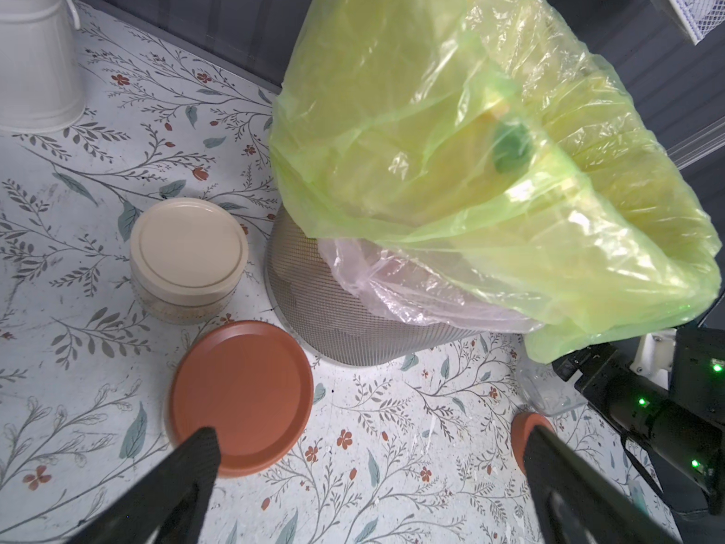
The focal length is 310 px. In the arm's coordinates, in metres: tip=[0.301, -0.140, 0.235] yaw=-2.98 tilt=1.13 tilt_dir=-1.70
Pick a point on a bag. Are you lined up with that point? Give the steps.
Bag: pixel (461, 142)
Where the gripper would land if it went straight down: (269, 460)
Offset right in the image ≈ 0.007 m
Offset up in the image ≈ 0.082 m
Image right, in the arm's axes = (cos(yaw), sin(yaw)) = (cos(-2.98), sin(-2.98)) = (-0.987, -0.161)
Image up, in the arm's axes = (-sin(yaw), cos(yaw)) = (0.161, -0.987)
Move = offset right × image right + offset up × image up = 0.007 × (-0.987, -0.161) + 0.082 × (0.161, -0.987) = (0.006, -0.082) m
Target = tip + move = (0.301, -0.140) + (0.006, -0.082) = (0.307, -0.222) m
Distance to move = √(0.006² + (-0.082)²) = 0.082 m
Lined up (within 0.02 m)? 0.082 ≥ 0.02, so no
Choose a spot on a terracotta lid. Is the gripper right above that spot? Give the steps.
Terracotta lid: pixel (242, 390)
Where the gripper would land if it went straight down: (269, 460)
Offset right in the image ≈ -0.022 m
Offset up in the image ≈ 0.032 m
Image right, in the arm's axes = (cos(yaw), sin(yaw)) = (cos(-2.98), sin(-2.98)) = (-0.987, -0.161)
Image up, in the arm's axes = (-sin(yaw), cos(yaw)) = (0.161, -0.987)
Move = offset right × image right + offset up × image up = -0.022 × (-0.987, -0.161) + 0.032 × (0.161, -0.987) = (0.027, -0.028) m
Target = tip + move = (0.301, -0.140) + (0.027, -0.028) = (0.328, -0.168) m
Distance to move = √(0.027² + (-0.028)²) = 0.039 m
Lined up (within 0.02 m)? 0.039 ≥ 0.02, so no
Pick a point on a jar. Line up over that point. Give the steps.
Jar: pixel (186, 241)
Where the gripper would land if it went straight down: (269, 460)
Offset right in the image ≈ -0.078 m
Offset up in the image ≈ 0.133 m
Image right, in the arm's axes = (cos(yaw), sin(yaw)) = (cos(-2.98), sin(-2.98)) = (-0.987, -0.161)
Image up, in the arm's axes = (-sin(yaw), cos(yaw)) = (0.161, -0.987)
Move = offset right × image right + offset up × image up = -0.078 × (-0.987, -0.161) + 0.133 × (0.161, -0.987) = (0.098, -0.119) m
Target = tip + move = (0.301, -0.140) + (0.098, -0.119) = (0.399, -0.259) m
Distance to move = √(0.098² + (-0.119)²) = 0.154 m
Lined up before moving (within 0.02 m)? 0.154 ≥ 0.02, so no
